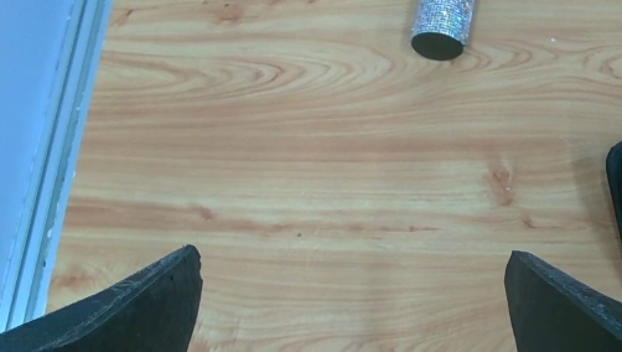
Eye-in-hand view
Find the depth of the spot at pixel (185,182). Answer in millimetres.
Relative to the camera, the spot at pixel (185,182) sits at a depth of 407 mm.
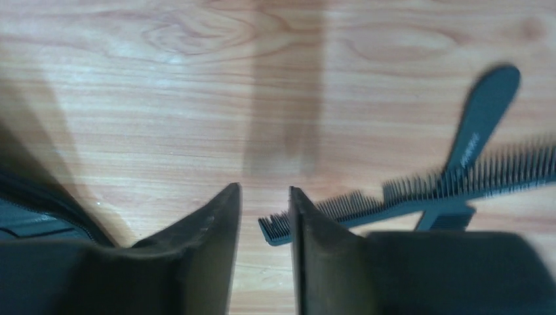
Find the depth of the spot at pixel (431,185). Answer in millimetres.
Relative to the camera, the spot at pixel (431,185) sits at a depth of 166 mm.
